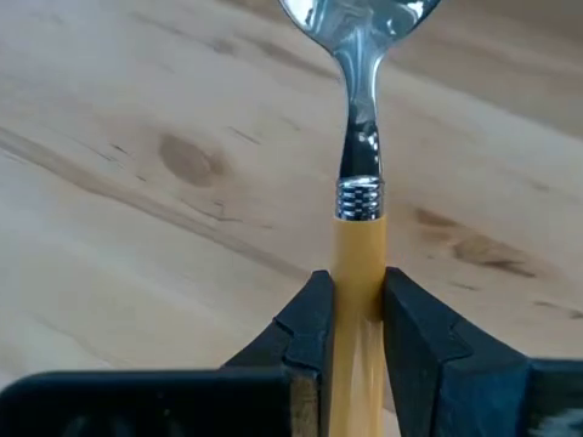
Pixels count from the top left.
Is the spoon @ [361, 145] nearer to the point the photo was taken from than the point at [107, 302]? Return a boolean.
True
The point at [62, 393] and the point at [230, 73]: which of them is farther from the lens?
The point at [230, 73]
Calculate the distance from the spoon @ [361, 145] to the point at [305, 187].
2.9 inches
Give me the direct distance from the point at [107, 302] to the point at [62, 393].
7.2 inches
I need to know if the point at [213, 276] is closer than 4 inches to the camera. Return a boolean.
False
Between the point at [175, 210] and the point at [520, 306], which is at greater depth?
The point at [175, 210]
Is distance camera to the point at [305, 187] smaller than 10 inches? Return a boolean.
True
